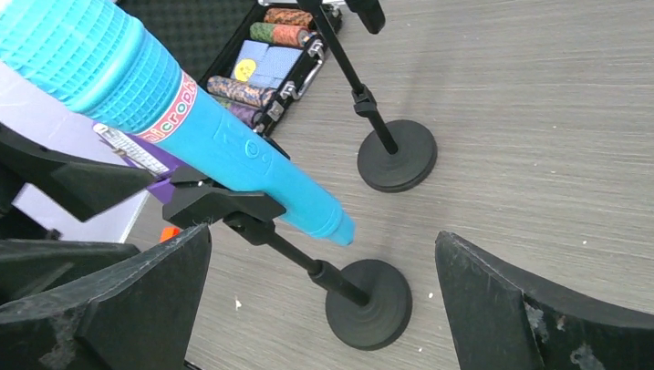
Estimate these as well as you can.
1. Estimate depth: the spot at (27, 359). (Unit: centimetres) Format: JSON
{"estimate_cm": 6.0}
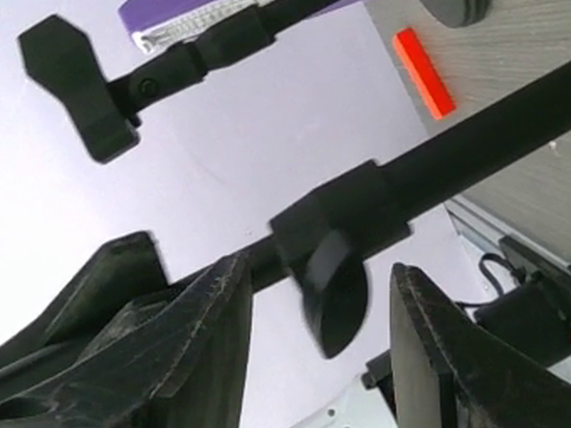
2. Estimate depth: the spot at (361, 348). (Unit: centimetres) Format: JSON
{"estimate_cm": 85.6}
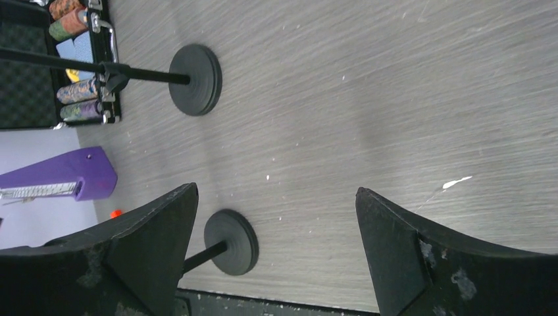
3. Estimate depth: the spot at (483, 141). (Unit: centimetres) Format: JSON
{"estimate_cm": 26.6}
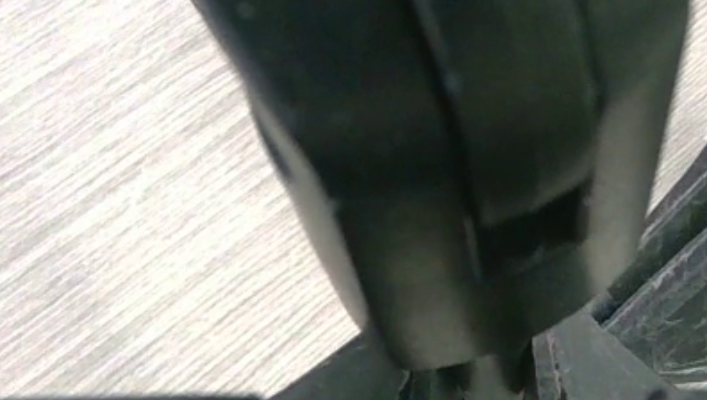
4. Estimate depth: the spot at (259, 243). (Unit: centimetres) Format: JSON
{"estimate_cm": 35.2}
